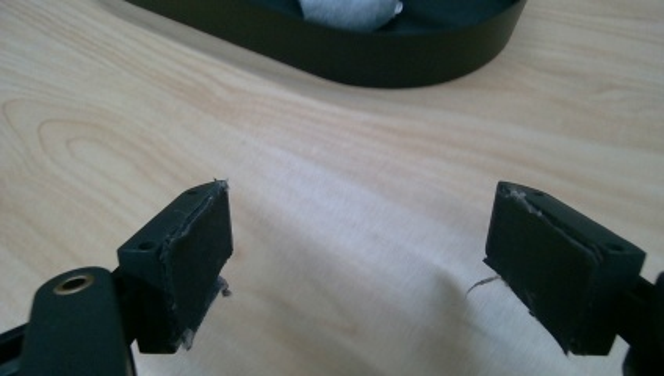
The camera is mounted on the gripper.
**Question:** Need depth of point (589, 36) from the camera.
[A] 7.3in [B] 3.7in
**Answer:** A

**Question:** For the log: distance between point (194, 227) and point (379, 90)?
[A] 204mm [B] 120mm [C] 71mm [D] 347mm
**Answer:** B

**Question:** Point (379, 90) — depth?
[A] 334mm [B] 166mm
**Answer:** B

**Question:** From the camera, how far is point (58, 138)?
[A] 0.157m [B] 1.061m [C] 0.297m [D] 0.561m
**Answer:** A

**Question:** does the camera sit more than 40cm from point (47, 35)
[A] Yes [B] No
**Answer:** B

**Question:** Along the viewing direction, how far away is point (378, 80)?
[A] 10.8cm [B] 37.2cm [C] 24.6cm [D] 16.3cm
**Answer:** D

